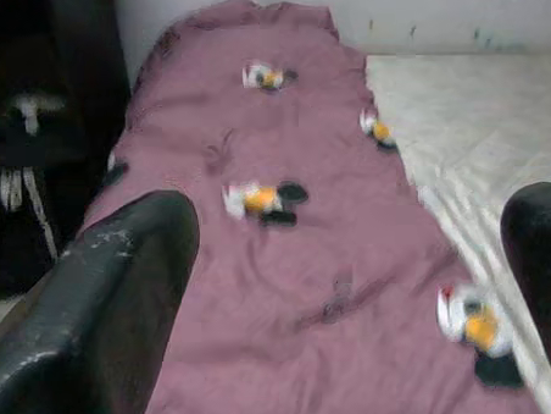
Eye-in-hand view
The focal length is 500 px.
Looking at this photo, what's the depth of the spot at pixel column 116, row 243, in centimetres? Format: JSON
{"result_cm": 7.4}
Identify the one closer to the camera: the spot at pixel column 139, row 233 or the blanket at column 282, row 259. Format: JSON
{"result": "spot at pixel column 139, row 233"}
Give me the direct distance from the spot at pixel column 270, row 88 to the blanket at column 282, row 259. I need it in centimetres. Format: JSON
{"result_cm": 52.1}
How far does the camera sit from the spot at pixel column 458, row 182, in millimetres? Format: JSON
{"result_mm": 756}
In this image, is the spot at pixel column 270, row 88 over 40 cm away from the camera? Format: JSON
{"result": true}
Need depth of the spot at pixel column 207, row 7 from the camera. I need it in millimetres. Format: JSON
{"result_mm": 1201}
